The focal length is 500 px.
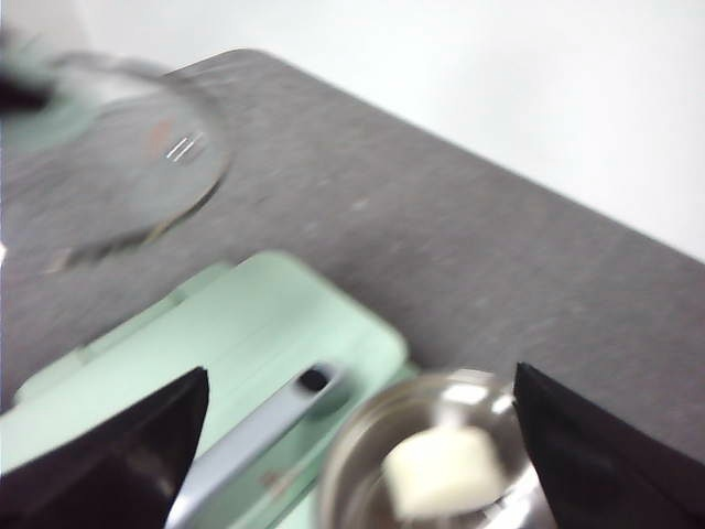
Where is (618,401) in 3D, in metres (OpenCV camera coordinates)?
(0.230, 0.124, 0.447)

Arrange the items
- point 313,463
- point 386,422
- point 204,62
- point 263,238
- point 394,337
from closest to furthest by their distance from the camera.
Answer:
point 386,422 < point 313,463 < point 394,337 < point 263,238 < point 204,62

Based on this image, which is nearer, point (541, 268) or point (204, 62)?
point (541, 268)

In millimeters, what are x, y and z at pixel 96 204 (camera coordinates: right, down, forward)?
(-318, -70, 599)

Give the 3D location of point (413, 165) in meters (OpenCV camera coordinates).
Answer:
(0.072, -0.134, 0.685)

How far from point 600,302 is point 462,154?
0.949ft

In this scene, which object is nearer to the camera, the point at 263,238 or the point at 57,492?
the point at 57,492

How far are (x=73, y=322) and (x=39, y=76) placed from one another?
29.6cm

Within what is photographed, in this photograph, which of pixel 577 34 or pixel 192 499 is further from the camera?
pixel 577 34

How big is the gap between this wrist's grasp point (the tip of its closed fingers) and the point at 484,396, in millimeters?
182

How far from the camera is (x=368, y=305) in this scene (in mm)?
509

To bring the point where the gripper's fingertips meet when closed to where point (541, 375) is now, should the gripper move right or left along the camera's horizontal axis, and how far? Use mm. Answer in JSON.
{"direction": "right", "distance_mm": 40}

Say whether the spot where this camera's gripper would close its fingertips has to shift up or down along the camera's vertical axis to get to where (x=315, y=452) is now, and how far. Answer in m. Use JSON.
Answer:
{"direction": "down", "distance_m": 0.089}

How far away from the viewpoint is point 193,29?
985 mm

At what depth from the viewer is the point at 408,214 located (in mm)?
613

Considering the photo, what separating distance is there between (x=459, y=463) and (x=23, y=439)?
0.26m

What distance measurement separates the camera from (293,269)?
0.41 metres

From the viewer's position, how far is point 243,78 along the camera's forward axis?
0.84 meters

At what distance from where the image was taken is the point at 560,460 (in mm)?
99

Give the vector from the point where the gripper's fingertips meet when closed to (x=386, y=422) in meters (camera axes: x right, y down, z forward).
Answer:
(0.013, 0.061, 0.159)

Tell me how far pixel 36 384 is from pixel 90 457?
12.46 inches

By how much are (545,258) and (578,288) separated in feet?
0.17

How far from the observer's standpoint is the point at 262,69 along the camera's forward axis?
862 mm

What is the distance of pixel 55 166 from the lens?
2.119ft

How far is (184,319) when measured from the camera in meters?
0.38

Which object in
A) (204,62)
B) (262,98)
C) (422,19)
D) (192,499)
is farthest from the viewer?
(204,62)

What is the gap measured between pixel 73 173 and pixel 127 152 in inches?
2.85
